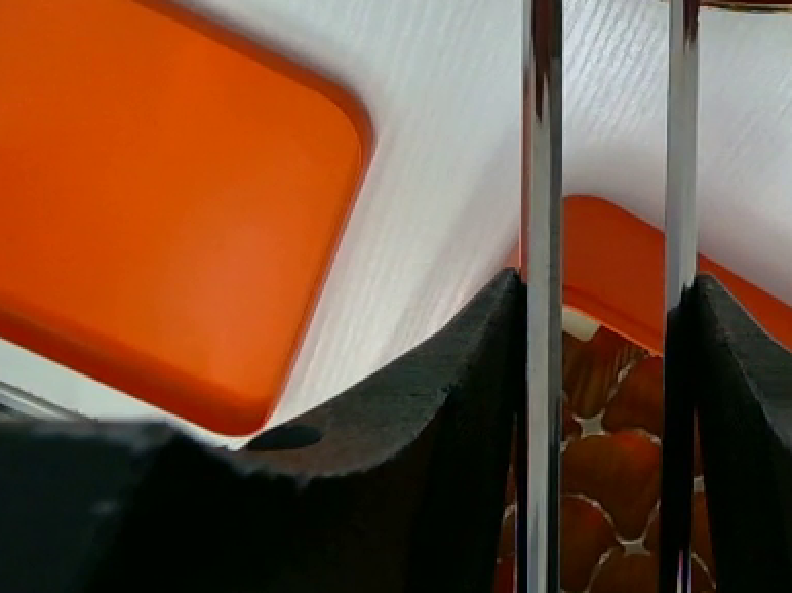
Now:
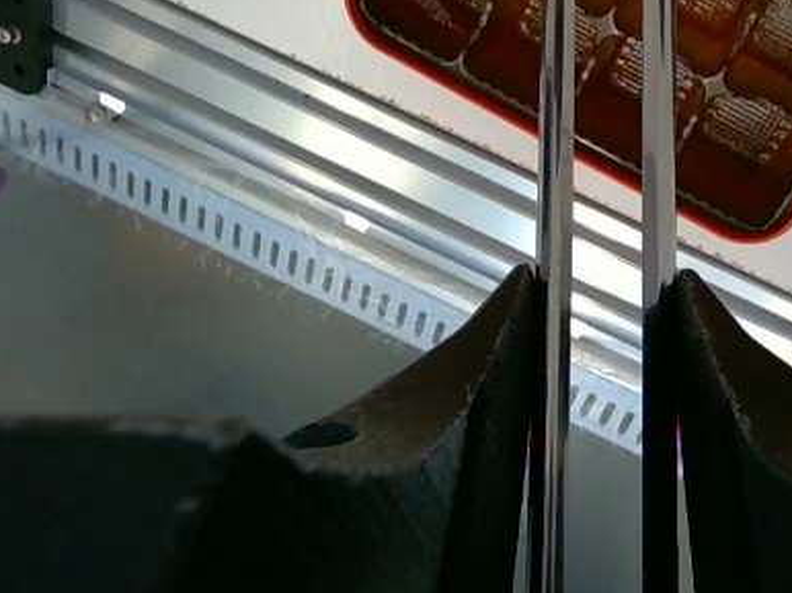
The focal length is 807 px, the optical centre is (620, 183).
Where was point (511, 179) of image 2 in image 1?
hidden
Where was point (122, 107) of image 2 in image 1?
hidden
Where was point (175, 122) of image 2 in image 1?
hidden
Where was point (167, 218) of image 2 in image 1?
hidden
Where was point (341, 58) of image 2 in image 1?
hidden
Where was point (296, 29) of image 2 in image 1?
hidden
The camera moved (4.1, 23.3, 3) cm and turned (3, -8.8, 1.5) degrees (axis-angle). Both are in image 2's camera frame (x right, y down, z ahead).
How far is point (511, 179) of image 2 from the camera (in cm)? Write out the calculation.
Same point in image 1: hidden, so can't triangulate
Depth by eye: about 37.4 cm
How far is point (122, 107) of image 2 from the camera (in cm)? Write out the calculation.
Same point in image 1: hidden, so can't triangulate
Depth by eye: about 40.9 cm
